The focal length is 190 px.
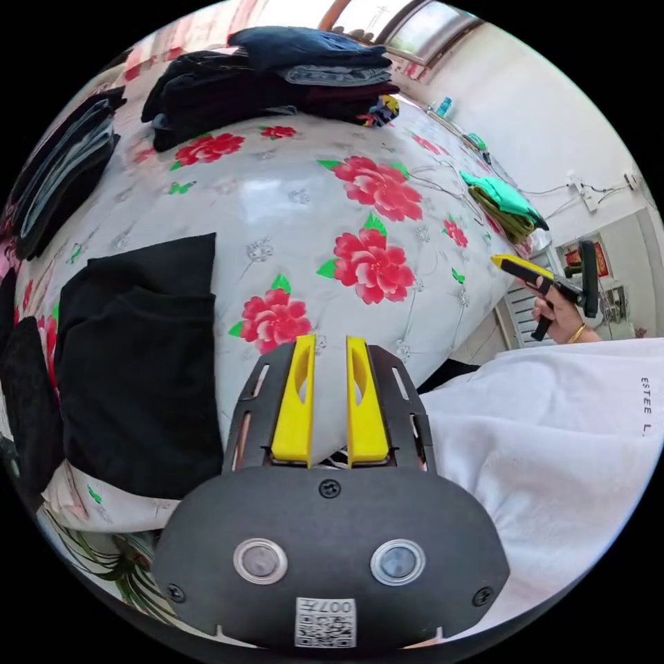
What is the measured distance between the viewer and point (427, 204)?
395 millimetres

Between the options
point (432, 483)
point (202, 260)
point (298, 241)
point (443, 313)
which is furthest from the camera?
point (443, 313)

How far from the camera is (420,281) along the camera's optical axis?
1.081ft

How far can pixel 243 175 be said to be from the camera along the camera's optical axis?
0.269 meters

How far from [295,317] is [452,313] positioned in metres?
0.299

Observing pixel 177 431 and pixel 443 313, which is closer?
pixel 177 431

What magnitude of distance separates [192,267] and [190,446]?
0.790 ft

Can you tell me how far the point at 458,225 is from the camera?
42.3cm

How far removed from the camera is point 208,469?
0.186 metres

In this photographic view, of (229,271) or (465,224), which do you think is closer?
(229,271)

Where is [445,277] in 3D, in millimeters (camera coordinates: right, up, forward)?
(230, 126, 354)

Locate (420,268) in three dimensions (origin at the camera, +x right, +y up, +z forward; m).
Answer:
(0.165, 0.133, 0.336)

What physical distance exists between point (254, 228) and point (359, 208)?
197 millimetres

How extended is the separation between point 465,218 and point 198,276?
2.283 feet

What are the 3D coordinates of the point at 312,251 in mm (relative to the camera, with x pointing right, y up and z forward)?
(-32, 133, 278)

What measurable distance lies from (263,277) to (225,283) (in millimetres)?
53

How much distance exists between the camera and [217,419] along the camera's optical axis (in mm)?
207

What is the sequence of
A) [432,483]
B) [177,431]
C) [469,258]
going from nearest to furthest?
1. [432,483]
2. [177,431]
3. [469,258]

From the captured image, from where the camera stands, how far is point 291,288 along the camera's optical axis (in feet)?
0.852

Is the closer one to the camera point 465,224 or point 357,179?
point 357,179

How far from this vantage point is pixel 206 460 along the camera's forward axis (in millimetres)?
188

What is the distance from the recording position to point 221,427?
206mm

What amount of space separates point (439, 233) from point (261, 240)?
0.392 metres
